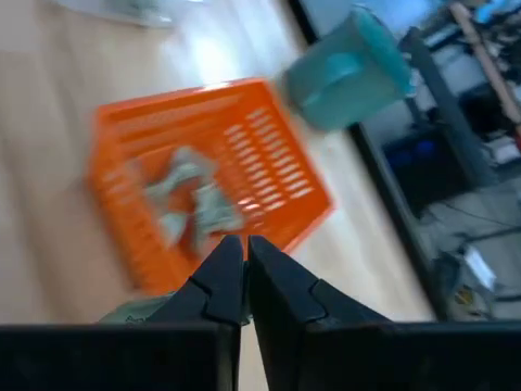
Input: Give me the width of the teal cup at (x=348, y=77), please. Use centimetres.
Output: Around 9.5 centimetres.
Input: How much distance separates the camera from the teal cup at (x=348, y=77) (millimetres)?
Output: Around 341 millimetres.
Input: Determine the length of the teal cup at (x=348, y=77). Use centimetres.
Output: Around 13.8 centimetres.
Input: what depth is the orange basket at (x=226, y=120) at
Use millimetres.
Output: Around 279 millimetres.
